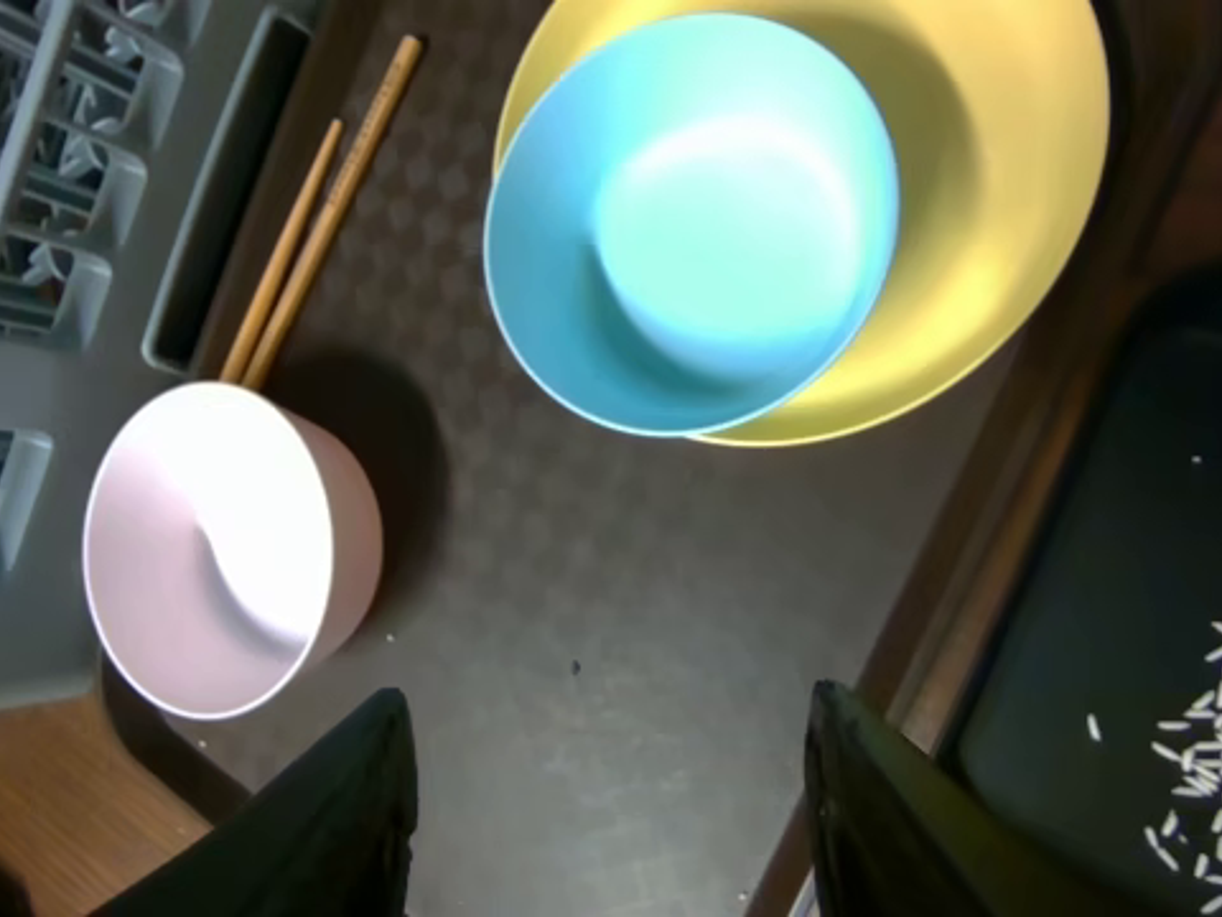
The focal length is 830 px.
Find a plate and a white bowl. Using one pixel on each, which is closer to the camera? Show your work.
Plate: at (983, 72), depth ~ 24.1 cm
White bowl: at (230, 556), depth ~ 34.6 cm
Depths: 24.1 < 34.6
Closer: plate
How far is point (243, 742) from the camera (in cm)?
34.3
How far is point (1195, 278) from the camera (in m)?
0.225
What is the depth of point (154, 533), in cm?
33.3
